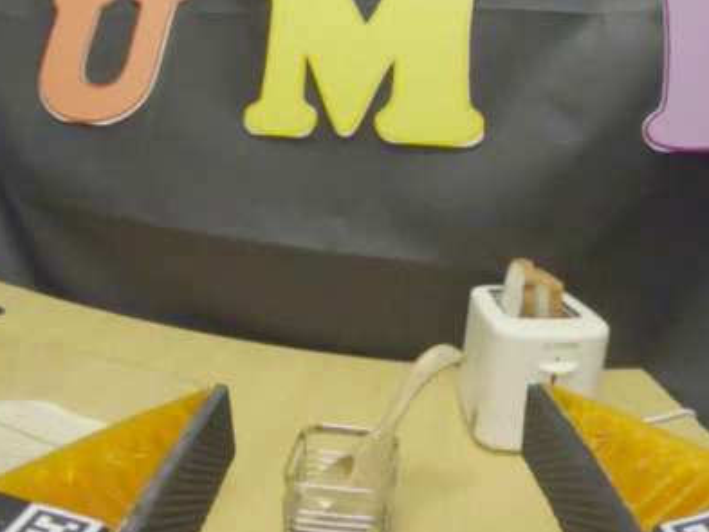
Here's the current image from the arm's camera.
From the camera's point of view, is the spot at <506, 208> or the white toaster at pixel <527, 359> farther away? Looks like the spot at <506, 208>.
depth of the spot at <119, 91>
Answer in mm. It's about 932 millimeters away.
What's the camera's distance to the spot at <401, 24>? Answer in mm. The spot at <401, 24> sits about 759 millimeters away.
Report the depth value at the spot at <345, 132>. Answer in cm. 80.9 centimeters, roughly.
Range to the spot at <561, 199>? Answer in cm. 72.1 centimeters.
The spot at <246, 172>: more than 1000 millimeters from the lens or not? no
